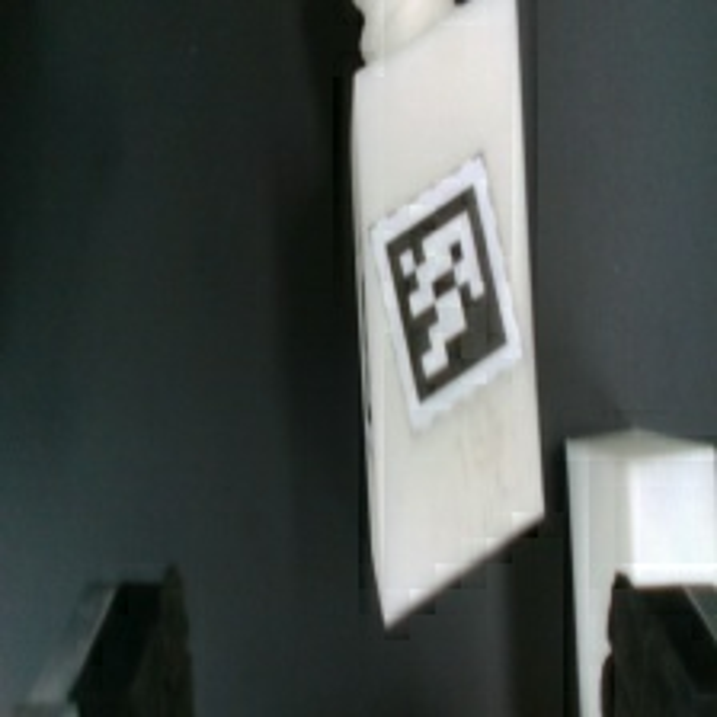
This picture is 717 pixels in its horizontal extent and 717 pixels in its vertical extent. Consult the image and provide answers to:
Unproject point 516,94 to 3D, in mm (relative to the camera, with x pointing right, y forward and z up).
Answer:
(32, 106, 31)

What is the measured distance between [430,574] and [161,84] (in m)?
0.10

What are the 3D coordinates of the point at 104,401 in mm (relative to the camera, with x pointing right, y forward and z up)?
(-69, 135, -7)

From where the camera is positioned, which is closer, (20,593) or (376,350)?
(376,350)

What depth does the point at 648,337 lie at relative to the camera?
0.473ft

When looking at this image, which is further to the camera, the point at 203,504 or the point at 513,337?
the point at 203,504

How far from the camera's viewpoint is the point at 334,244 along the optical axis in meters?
0.14

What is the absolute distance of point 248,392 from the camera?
0.14 metres

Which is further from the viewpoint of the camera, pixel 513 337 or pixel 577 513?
pixel 577 513

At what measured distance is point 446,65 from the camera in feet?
0.35

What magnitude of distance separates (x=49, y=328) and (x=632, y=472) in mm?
146

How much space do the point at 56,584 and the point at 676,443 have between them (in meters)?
0.16

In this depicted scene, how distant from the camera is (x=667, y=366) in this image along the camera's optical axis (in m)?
0.14

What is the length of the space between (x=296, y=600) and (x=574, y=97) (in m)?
0.11

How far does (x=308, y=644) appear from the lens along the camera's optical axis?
0.449 feet

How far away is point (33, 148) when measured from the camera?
0.444 ft

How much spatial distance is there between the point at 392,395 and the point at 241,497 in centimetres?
5.4

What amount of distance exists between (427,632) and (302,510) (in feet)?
0.13

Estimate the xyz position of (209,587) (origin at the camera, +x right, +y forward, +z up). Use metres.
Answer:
(-0.041, 0.136, -0.035)

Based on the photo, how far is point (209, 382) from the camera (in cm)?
13.7

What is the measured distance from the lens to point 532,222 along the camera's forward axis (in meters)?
0.14
